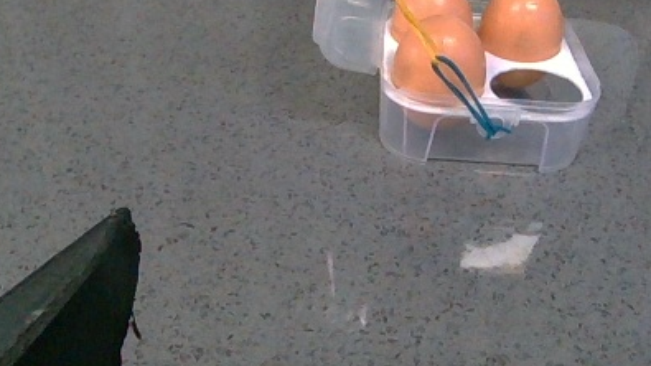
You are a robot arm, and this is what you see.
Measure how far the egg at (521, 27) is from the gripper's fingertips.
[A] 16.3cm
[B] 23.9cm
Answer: B
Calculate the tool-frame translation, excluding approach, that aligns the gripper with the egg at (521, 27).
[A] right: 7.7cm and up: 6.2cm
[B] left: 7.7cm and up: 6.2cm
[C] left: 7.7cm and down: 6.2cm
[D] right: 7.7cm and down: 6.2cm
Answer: D
